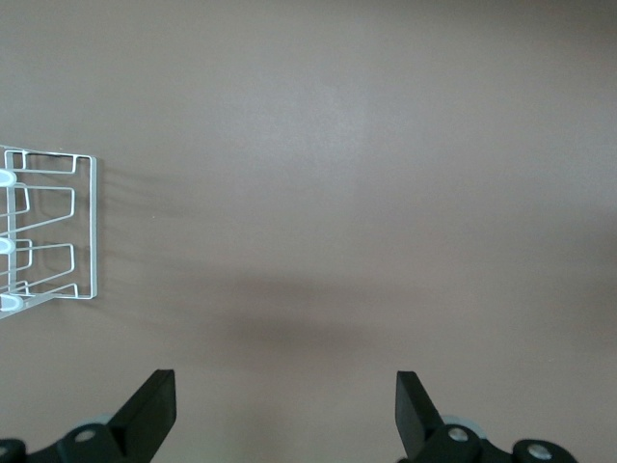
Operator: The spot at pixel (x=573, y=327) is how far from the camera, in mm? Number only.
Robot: 613
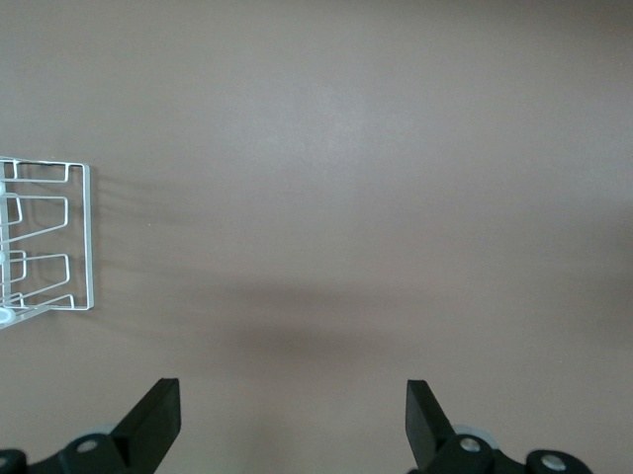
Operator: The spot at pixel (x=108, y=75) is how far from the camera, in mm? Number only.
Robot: 553
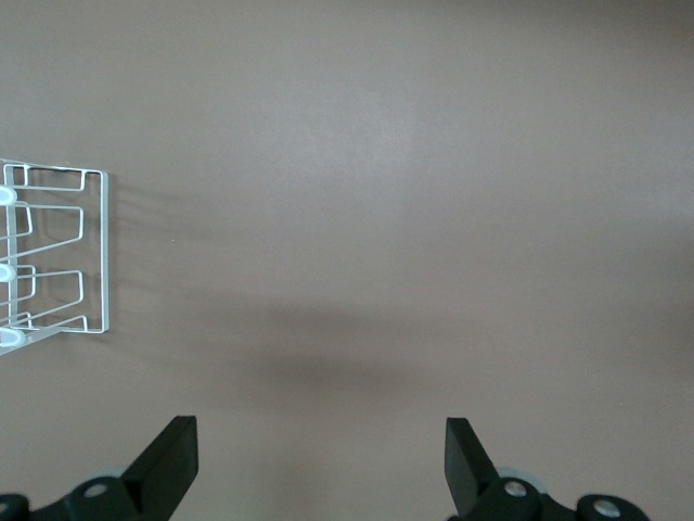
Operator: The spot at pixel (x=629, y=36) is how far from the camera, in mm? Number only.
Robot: 545
